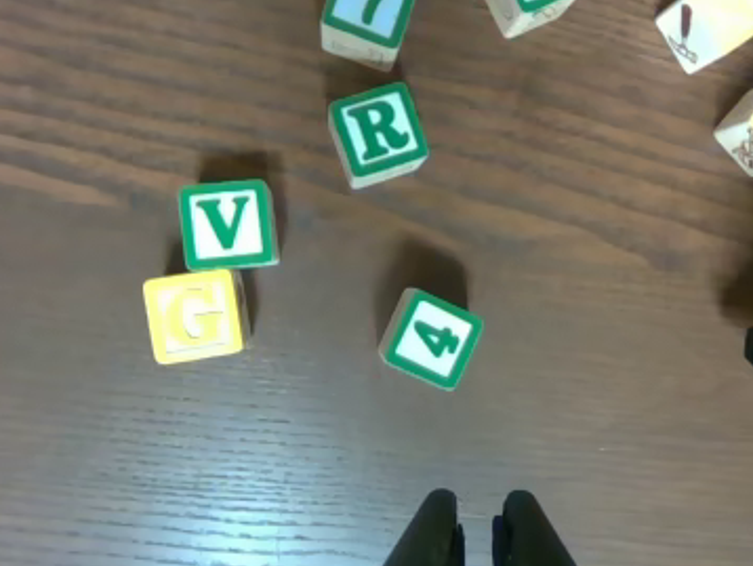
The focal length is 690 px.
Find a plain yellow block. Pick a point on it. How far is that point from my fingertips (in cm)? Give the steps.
Where the fingertips would meet: at (467, 528), depth ≈ 9.5 cm
Plain yellow block: at (196, 297), depth ≈ 24.1 cm
Forward = object depth - fingertip depth = 24.1 - 9.5 = 14.6 cm
Right of the fingertips ≈ -9.7 cm
Down from the fingertips ≈ -3.0 cm
Distance = √(forward² + right² + down²) = √(14.6² + (-9.7)² + (-3.0)²) = 17.8 cm
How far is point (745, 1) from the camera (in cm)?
28.3
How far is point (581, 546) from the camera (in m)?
0.306
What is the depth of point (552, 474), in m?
0.302
